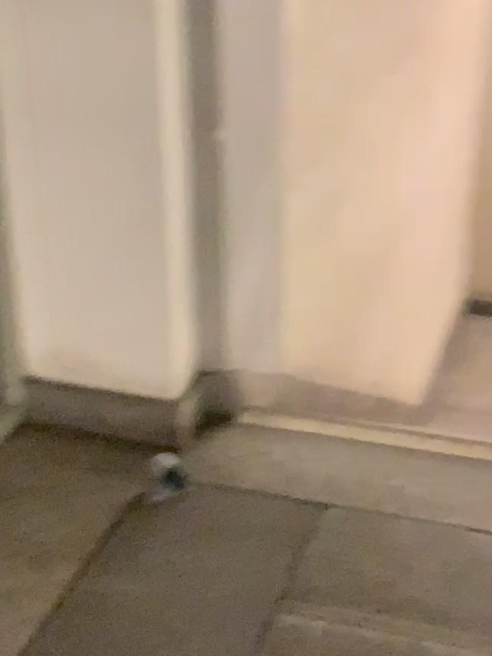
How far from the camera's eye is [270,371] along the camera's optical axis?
3.00 metres

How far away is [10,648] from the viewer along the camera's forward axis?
1.97 m

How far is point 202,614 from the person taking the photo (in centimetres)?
205

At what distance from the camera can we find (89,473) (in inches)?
97.0

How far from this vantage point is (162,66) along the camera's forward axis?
7.48 feet

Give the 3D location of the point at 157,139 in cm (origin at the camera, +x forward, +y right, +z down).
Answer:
(233, -17, -36)

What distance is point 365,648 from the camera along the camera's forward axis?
197 centimetres

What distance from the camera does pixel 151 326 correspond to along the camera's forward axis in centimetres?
251

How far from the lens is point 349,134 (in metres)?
2.85

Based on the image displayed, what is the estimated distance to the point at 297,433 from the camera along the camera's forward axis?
2559mm
